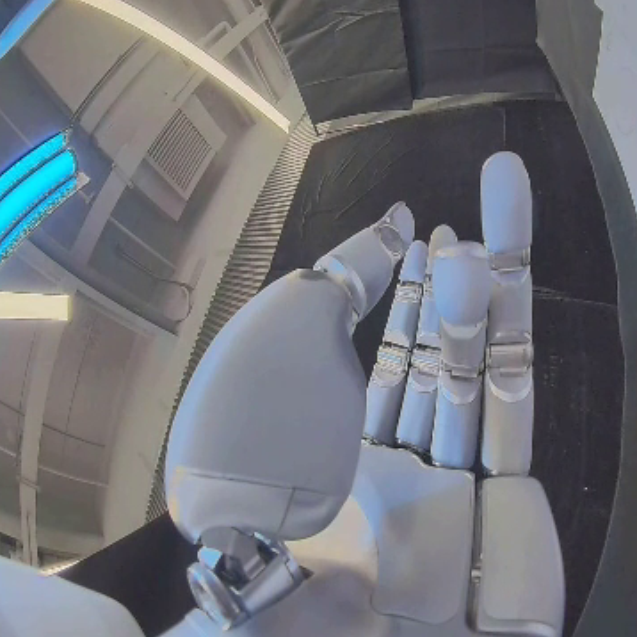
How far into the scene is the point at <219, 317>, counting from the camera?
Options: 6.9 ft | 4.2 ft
4.2 ft
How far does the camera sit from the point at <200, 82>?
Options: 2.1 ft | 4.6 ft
4.6 ft
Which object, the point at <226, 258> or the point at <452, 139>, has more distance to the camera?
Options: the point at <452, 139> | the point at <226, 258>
the point at <226, 258>
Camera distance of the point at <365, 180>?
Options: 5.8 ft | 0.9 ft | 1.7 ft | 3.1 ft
3.1 ft
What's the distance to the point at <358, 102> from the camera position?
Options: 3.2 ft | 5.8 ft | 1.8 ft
3.2 ft
